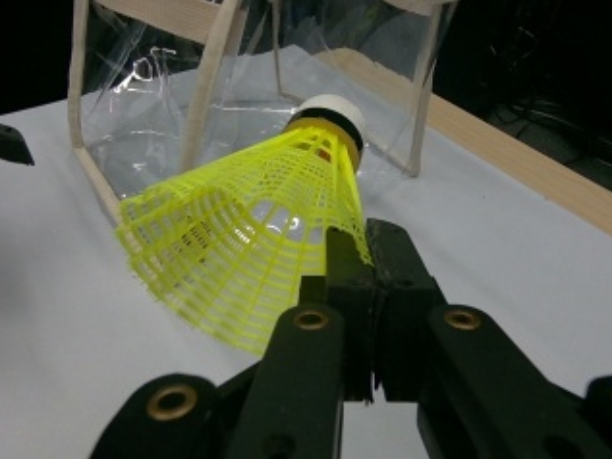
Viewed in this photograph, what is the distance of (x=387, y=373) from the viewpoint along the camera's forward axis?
80 mm

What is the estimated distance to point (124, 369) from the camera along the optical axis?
0.833ft

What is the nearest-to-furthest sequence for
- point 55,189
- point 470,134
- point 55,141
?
point 55,189 < point 55,141 < point 470,134

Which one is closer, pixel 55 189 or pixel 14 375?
pixel 14 375

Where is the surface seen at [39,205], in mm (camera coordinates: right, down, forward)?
(-216, -20, 351)

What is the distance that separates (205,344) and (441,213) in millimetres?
217

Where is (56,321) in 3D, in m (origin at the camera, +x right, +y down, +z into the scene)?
(-0.159, 0.059, 0.276)

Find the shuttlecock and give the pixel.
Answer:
[248,249]

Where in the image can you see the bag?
(209, 85)

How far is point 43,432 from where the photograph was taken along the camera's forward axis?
0.228 metres

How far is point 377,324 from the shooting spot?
0.268ft

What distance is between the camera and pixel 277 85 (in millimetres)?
493

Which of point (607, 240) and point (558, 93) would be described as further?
point (558, 93)

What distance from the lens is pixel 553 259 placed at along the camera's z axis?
320mm

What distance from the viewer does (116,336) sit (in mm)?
269

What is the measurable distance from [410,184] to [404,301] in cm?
32.0

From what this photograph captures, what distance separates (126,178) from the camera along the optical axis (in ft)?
1.221

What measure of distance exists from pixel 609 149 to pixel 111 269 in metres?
1.804

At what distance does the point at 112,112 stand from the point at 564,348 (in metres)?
0.418
